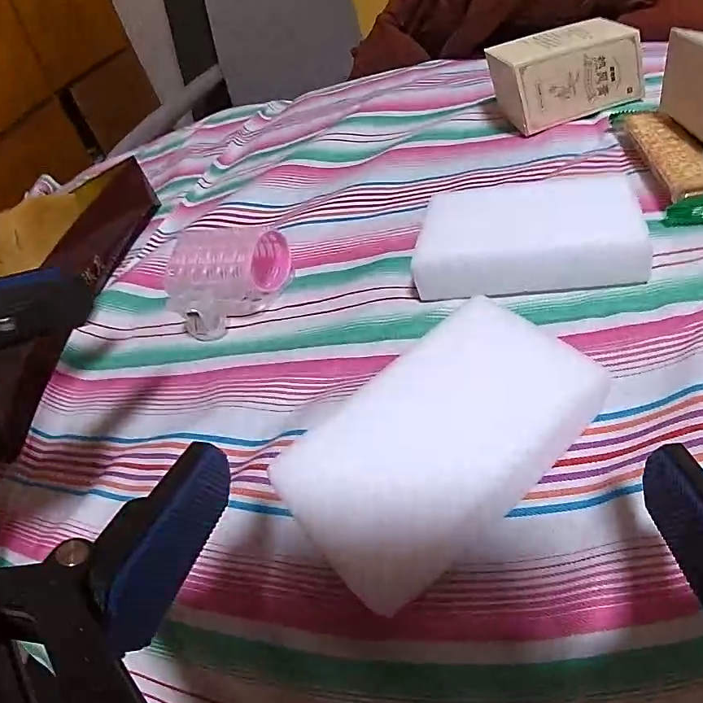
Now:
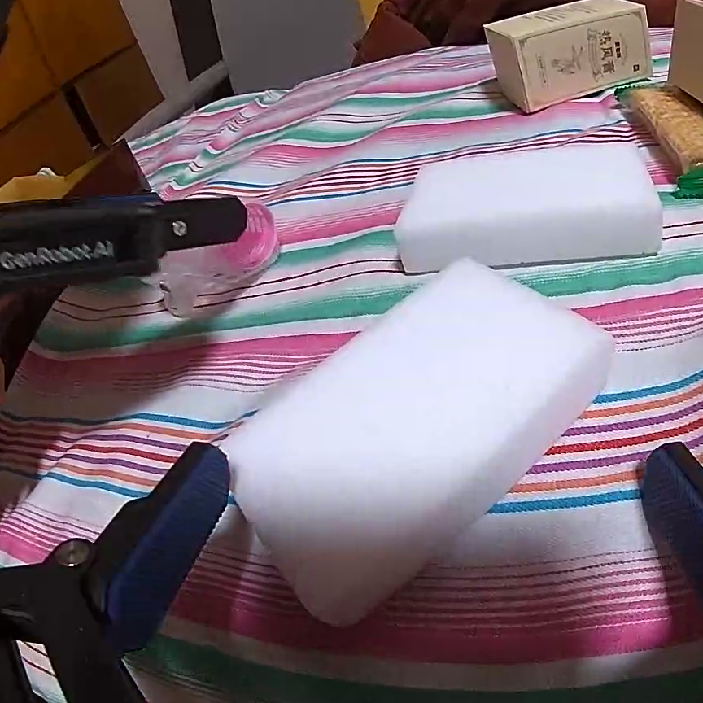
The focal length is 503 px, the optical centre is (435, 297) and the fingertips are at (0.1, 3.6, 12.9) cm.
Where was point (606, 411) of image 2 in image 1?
[602, 428]
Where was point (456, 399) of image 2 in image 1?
[475, 425]
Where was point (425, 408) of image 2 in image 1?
[449, 433]
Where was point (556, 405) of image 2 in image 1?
[563, 431]
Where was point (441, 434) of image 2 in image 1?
[463, 455]
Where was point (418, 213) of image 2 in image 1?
[430, 246]
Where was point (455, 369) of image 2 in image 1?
[472, 398]
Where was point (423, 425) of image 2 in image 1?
[448, 447]
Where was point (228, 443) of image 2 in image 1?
[273, 463]
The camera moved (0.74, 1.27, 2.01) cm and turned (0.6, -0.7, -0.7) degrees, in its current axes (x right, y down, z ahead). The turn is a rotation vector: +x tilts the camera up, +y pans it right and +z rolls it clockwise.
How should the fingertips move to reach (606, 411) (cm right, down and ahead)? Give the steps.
In image 1: (602, 428)
Lens distortion: too large to triangulate
Depth by eye ≈ 12.7 cm
Right of the camera ≈ 4.6 cm
Down from the camera ≈ 3.1 cm
Offset = (right, down, depth) - fingertips = (4.6, 3.1, 12.7) - (0.1, 3.6, 12.9) = (4.5, -0.5, -0.2) cm
Would the fingertips close on that exact spot? maybe
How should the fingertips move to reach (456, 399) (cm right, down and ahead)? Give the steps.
In image 1: (475, 425)
Lens distortion: small
With the camera's turn undone = (475, 425) rotated by (-0.6, 0.7, 0.7) degrees = (480, 431)
Parallax in y = 431 - 399 = 32 px
Pixels from centre = 431 - 297 = 134 px
Depth = (focal length × move down - pixels from centre × move ahead) / parallax = (503 × 1.27 - 134 × 2.01) / 32 = (638.81 - 269.34) / 32 = 369.47 / 32 = 11.5 cm
Right of the camera = (x - centre x) × depth / focal length = (456 - 435) × 11.5 / 503 = 0.5 cm
Down from the camera = (y - centre y) × depth / focal length = (399 - 297) × 11.5 / 503 = 2.3 cm
Offset = (right, down, depth) - fingertips = (0.5, 2.3, 11.5) - (0.1, 3.6, 12.9) = (0.4, -1.3, -1.4) cm
Would the fingertips close on that exact spot? maybe
